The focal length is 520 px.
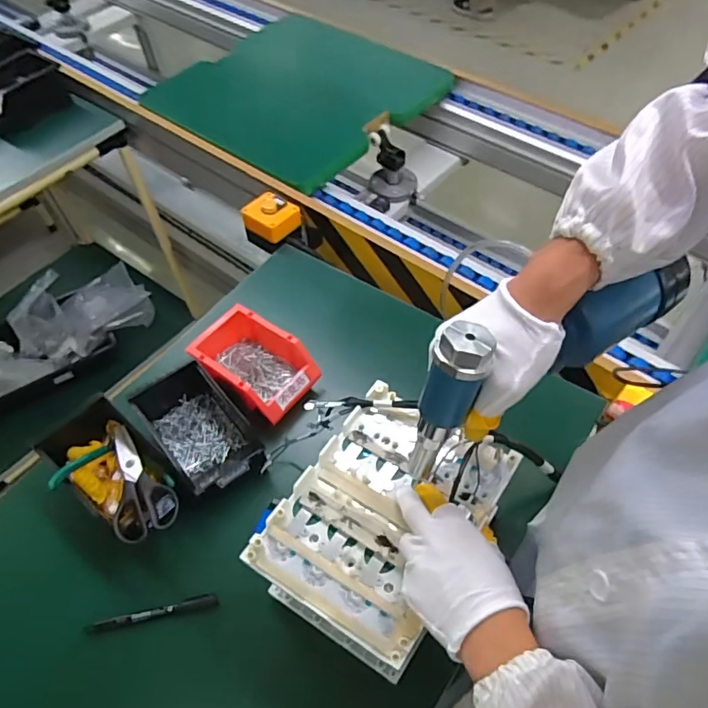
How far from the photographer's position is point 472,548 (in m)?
0.405

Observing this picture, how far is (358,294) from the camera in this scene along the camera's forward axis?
91.3 centimetres

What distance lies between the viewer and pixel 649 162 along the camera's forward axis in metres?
0.361

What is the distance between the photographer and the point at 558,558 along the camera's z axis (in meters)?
0.363

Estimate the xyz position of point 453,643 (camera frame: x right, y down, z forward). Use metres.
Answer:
(0.074, 0.217, 0.356)

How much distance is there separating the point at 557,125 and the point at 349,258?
581 mm

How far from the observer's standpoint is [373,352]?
897mm

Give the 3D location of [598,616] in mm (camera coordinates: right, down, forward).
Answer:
(159, 171, 309)

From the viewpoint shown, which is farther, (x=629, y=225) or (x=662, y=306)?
(x=662, y=306)

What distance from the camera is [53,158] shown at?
1.342 m

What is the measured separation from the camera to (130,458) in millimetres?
674

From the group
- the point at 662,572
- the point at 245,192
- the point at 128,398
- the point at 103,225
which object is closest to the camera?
the point at 662,572

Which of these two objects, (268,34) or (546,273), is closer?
(546,273)

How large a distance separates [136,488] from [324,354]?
1.231 ft

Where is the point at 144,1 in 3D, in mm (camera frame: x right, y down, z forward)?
(-733, -1207, 2081)

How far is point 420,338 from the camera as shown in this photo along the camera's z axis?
2.934ft

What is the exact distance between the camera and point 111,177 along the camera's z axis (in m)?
1.849

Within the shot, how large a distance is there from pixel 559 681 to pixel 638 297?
31.5 cm

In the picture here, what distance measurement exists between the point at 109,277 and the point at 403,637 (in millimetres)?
1784

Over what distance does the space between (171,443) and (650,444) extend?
59.9cm

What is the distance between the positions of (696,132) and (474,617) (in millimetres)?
356

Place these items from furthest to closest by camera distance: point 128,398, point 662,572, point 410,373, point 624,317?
1. point 410,373
2. point 128,398
3. point 624,317
4. point 662,572

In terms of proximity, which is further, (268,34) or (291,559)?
(268,34)
